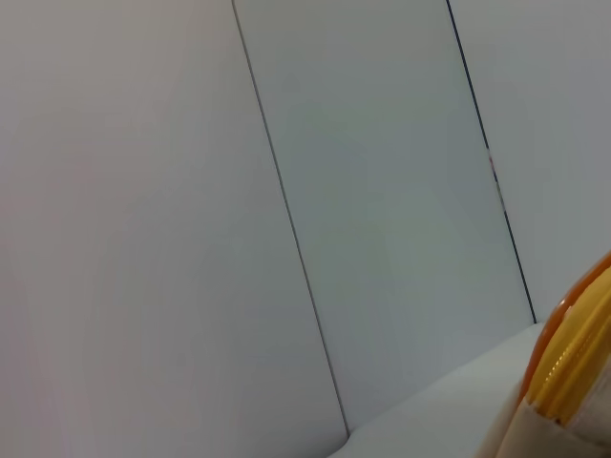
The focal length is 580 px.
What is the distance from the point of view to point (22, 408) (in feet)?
1.46

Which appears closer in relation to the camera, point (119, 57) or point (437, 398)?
point (119, 57)

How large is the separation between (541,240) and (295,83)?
1.379 ft

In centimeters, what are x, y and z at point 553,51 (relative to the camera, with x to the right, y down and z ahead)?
(32.3, -23.0, 74.7)

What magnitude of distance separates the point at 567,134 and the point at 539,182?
7.3 centimetres

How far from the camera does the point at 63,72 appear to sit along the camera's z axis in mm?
499

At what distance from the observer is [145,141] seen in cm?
53.4

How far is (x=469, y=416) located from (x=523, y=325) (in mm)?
287

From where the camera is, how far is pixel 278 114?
0.63m

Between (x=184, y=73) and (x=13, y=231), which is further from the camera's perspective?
(x=184, y=73)

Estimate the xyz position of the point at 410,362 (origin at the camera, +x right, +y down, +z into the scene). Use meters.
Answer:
(0.133, 0.155, 0.693)

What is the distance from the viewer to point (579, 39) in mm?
726

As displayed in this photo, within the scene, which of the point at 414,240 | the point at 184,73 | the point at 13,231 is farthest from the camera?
the point at 414,240

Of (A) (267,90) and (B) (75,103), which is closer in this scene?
(B) (75,103)

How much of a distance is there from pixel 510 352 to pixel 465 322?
2.56 inches

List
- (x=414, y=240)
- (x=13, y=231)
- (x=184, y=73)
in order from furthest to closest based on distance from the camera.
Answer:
(x=414, y=240) > (x=184, y=73) > (x=13, y=231)

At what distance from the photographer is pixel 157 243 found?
52.6 centimetres

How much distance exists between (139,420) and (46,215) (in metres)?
0.19

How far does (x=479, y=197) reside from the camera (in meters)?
0.81

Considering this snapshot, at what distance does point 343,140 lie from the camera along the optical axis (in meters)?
0.68

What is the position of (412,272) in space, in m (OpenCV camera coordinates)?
(0.140, 0.050, 0.716)

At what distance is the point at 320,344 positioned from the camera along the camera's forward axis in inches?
24.34

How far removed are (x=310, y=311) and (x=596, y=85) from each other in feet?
1.50
